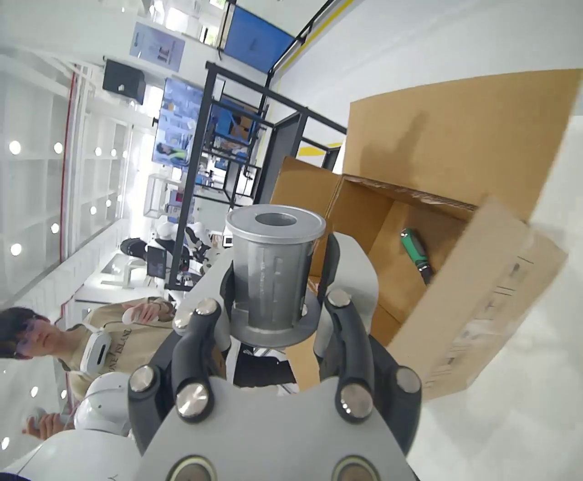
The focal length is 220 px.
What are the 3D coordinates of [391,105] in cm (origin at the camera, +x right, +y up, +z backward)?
(15.4, 19.7, -28.9)

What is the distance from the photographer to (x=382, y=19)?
148.0 cm

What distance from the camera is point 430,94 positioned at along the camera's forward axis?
0.767 feet

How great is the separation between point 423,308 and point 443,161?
163 millimetres

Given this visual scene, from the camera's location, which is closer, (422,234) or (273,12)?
(422,234)

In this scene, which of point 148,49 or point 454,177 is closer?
point 454,177

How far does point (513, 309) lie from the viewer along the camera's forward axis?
0.233m

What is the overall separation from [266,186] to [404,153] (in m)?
0.865

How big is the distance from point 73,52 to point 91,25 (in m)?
0.446

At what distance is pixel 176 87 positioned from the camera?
10.880 ft

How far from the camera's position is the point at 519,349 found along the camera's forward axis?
0.891ft

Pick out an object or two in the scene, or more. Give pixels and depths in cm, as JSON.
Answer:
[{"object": "box", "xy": [456, 135], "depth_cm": 21.3}]

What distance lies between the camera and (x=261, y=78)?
12.703ft

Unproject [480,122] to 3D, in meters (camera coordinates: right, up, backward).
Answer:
(0.191, 0.120, -0.190)

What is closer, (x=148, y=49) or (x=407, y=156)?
(x=407, y=156)

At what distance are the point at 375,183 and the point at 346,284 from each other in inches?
12.05

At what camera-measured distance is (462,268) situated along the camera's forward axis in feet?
0.590

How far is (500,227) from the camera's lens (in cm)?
17.6
